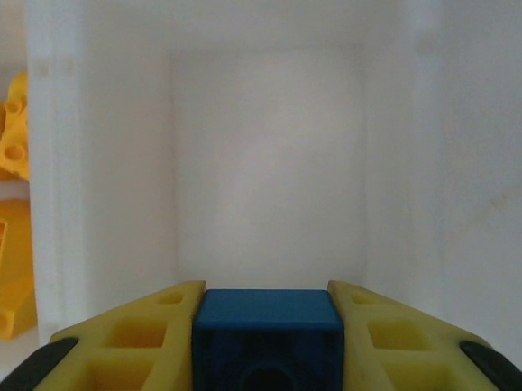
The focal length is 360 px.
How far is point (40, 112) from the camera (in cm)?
11.4
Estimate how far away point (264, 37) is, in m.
0.161
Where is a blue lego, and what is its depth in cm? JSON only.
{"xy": [277, 340], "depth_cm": 7.0}
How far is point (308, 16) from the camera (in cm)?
13.8
